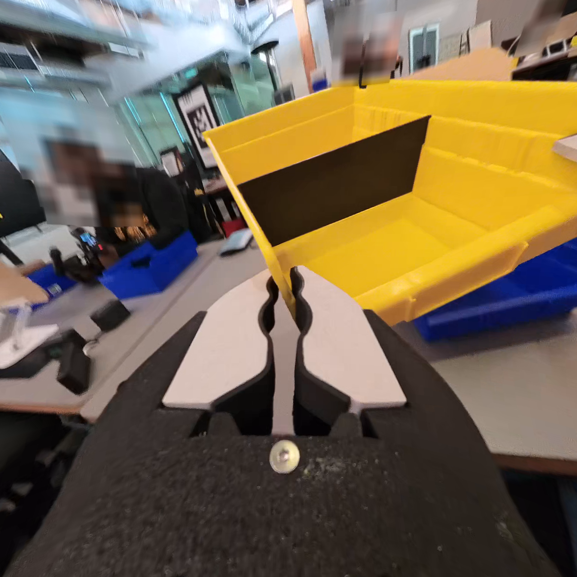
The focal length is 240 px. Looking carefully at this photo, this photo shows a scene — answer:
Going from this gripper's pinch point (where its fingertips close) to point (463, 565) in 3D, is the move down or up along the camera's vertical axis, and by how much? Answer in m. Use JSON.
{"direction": "down", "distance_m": 0.052}

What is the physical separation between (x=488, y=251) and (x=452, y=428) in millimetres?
124

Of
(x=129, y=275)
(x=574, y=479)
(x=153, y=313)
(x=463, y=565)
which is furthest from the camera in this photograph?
(x=129, y=275)

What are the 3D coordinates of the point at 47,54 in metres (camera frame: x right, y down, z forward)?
(-3.860, -3.745, 3.870)

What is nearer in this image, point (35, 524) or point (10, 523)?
point (10, 523)

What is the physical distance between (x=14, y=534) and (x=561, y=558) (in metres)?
1.410

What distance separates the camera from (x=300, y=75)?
4698 millimetres

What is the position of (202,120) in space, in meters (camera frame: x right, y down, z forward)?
(-0.358, -0.702, 1.010)

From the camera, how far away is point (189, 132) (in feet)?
3.625

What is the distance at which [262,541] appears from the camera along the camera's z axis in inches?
1.54

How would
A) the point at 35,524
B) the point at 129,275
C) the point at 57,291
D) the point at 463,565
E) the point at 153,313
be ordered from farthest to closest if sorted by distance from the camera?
the point at 57,291
the point at 35,524
the point at 129,275
the point at 153,313
the point at 463,565

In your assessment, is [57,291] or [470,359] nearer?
[470,359]

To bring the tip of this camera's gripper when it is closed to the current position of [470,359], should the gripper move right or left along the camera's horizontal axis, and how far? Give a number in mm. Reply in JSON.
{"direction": "right", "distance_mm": 233}

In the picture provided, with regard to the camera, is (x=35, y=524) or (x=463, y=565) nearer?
(x=463, y=565)

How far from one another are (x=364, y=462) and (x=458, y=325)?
33.7 cm

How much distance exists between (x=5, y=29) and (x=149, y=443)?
5.999 metres

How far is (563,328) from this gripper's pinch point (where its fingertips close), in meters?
0.389

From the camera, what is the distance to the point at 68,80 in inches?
162.52

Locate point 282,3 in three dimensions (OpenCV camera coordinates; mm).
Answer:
(-100, -4610, 3915)

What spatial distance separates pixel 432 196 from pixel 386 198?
0.044 m

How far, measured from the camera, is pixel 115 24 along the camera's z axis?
3.489 metres

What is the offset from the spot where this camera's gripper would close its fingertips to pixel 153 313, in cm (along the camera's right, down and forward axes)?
(-38.5, 8.3, 54.8)

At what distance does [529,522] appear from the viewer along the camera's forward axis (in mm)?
320

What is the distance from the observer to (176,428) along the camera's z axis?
5.7 centimetres

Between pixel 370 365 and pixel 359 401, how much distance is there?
0.013 meters

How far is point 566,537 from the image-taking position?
11.33 inches

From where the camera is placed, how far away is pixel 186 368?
0.235 feet
